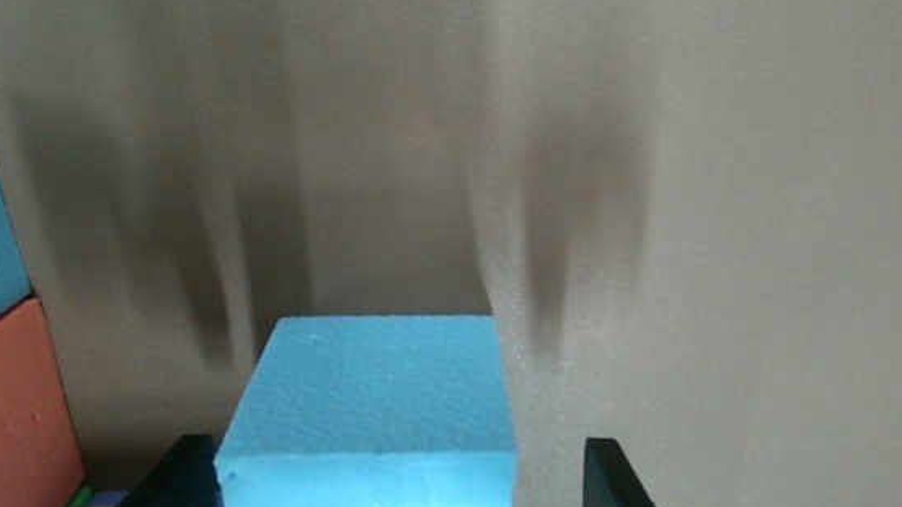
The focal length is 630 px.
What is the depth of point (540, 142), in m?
0.157
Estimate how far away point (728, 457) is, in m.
0.188
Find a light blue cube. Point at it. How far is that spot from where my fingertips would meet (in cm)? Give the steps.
Where the fingertips would meet: pixel (399, 474), depth ≈ 16.4 cm
Light blue cube: pixel (372, 467), depth ≈ 11.5 cm
Ahead = object depth − fingertip depth = 11.5 − 16.4 = -4.9 cm
Right of the fingertips ≈ -0.2 cm
Down from the fingertips ≈ -2.0 cm
Distance = √(ahead² + right² + down²) = √((-4.9)² + (-0.2)² + (-2.0)²) = 5.3 cm
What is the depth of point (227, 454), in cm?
11.5
